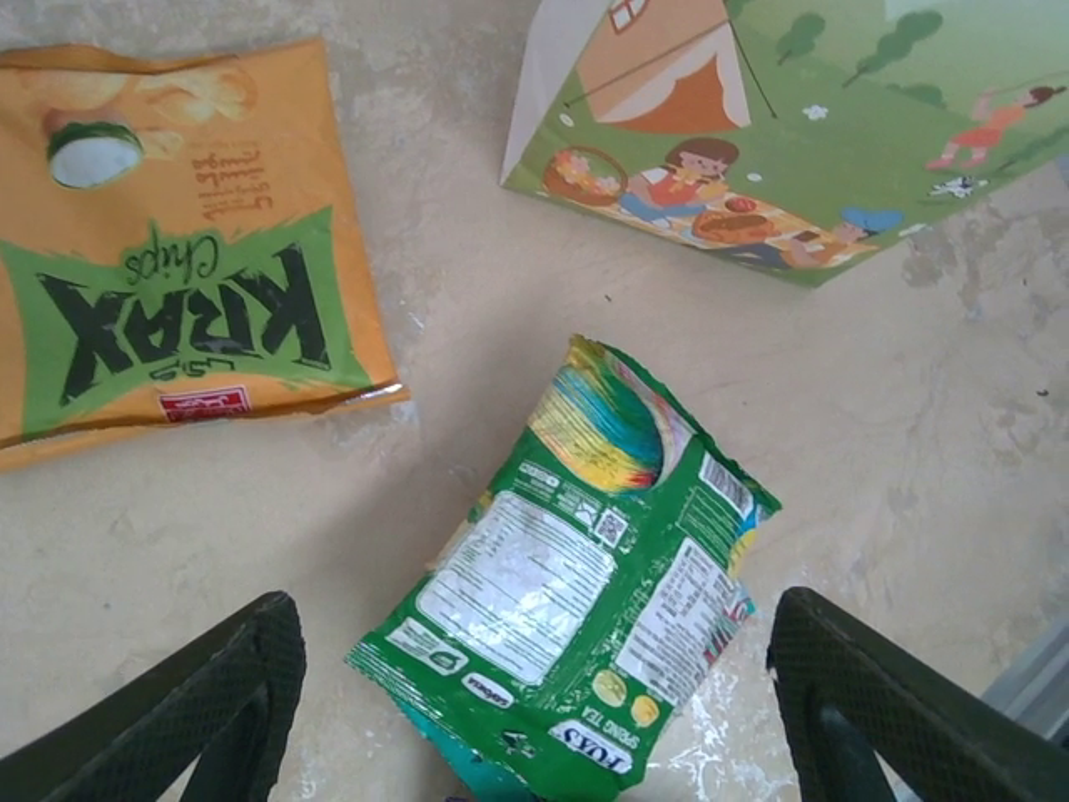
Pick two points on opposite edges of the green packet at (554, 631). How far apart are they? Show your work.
Real span: about 17.6 cm
Opposite edges: (456, 771), (700, 426)
Span in pixels = sqrt((700 - 456)^2 + (771 - 426)^2) = 423 px
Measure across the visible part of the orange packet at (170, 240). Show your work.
Real span: about 14.8 cm
Opposite edges: (138, 58), (202, 419)
Span in pixels = sqrt((202 - 138)^2 + (419 - 58)^2) = 367 px
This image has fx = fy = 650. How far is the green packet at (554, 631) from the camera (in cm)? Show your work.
Depth = focal length * real span / span in pixels = 650 * 17.6 / 423 = 27.0 cm
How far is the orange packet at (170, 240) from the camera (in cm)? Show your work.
Depth = focal length * real span / span in pixels = 650 * 14.8 / 367 = 26.2 cm
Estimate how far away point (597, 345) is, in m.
0.282
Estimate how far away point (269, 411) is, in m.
0.267
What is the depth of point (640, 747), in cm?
26.7
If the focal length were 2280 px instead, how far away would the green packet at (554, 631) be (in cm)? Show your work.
Depth = focal length * real span / span in pixels = 2280 * 17.6 / 423 = 94.9 cm
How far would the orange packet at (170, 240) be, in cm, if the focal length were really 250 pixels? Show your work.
Depth = focal length * real span / span in pixels = 250 * 14.8 / 367 = 10.1 cm
